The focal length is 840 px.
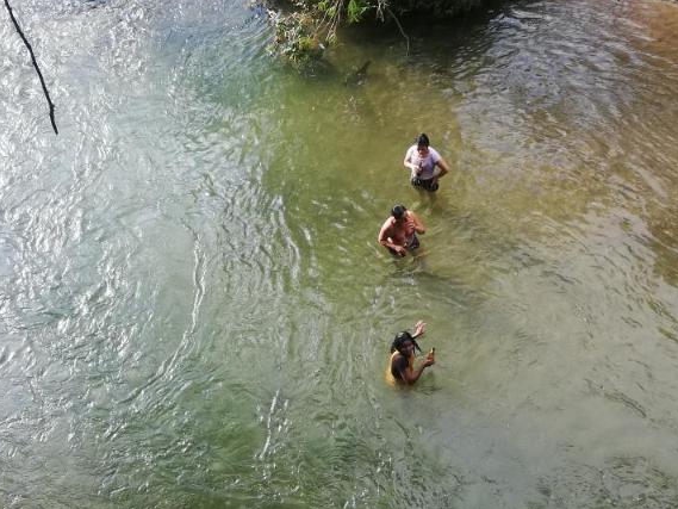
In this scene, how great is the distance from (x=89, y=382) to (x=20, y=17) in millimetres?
6516

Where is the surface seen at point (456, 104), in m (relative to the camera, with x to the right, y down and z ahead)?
(1.40, -1.78, 9.89)

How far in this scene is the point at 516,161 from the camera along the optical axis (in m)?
9.03

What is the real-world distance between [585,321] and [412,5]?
5353 mm

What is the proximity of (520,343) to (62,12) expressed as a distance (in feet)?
26.6

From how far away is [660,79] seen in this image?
32.0 ft

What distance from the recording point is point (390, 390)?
23.4 feet

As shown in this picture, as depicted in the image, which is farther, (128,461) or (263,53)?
(263,53)

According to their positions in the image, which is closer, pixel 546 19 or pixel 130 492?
pixel 130 492

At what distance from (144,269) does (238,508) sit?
2824 mm

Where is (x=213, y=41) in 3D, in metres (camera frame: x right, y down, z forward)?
(-1.68, -2.89, 11.32)

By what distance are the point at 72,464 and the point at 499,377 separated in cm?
355

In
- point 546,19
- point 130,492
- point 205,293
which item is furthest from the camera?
point 546,19

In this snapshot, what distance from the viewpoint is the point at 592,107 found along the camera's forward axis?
952cm

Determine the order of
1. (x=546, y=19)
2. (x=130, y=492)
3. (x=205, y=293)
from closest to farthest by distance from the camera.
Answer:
(x=130, y=492), (x=205, y=293), (x=546, y=19)

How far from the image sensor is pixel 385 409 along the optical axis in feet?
23.0

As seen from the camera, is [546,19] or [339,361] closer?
[339,361]

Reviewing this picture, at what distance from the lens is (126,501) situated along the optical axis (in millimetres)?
6620

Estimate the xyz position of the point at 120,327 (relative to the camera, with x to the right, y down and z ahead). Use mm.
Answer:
(-2001, 660, 7892)

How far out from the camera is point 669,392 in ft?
22.5

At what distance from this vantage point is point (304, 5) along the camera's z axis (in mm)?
11614

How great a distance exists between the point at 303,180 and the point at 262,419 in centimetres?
305

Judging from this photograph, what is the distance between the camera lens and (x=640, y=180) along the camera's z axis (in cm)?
862
